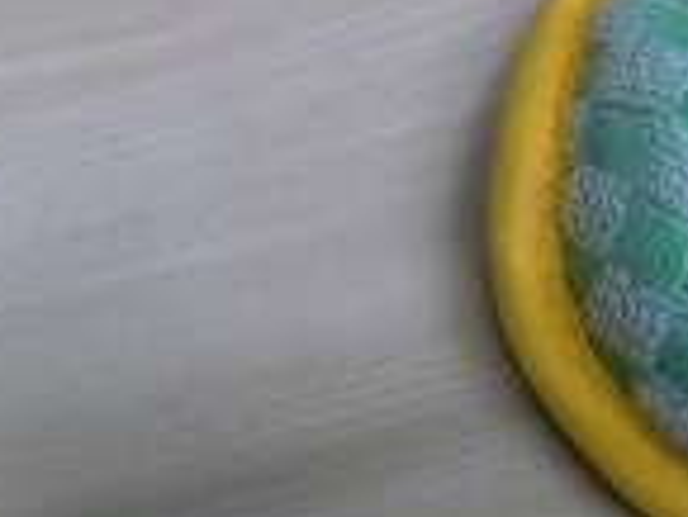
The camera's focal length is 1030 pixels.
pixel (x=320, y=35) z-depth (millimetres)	189
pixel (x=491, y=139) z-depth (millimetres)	187
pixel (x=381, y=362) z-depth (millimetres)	169
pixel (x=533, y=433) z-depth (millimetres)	170
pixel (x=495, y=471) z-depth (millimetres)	167
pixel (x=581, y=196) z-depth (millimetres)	158
